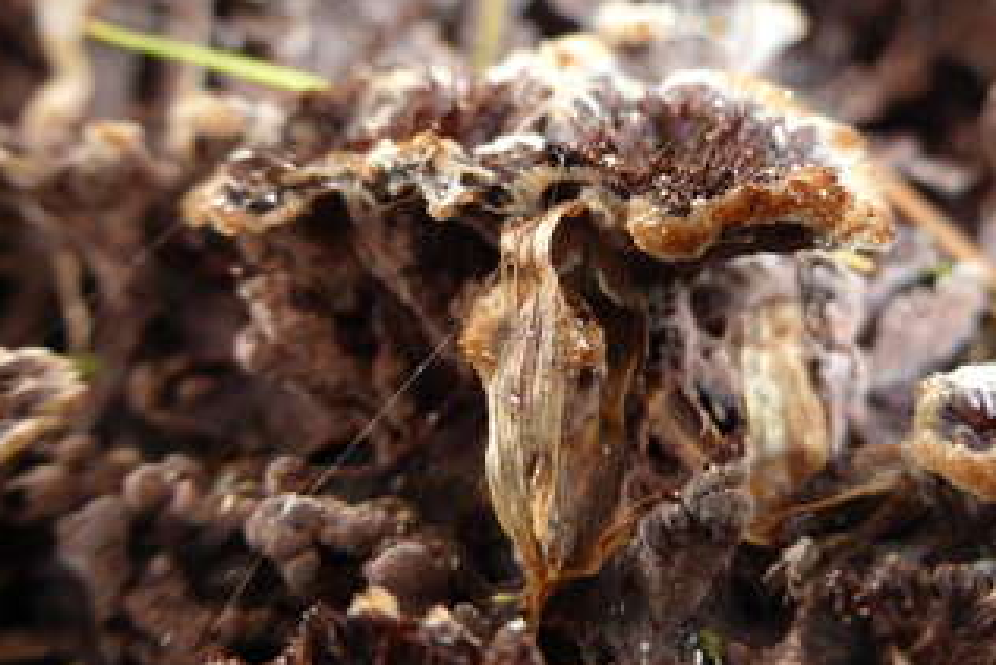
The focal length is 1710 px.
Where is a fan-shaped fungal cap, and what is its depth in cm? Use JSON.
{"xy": [587, 156], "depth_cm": 8.0}
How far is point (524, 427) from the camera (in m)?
0.079
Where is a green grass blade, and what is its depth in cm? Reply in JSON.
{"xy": [206, 58], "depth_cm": 10.9}
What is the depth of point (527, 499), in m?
0.079
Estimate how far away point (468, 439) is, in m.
0.089
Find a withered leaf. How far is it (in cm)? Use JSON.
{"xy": [553, 395], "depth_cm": 7.9}
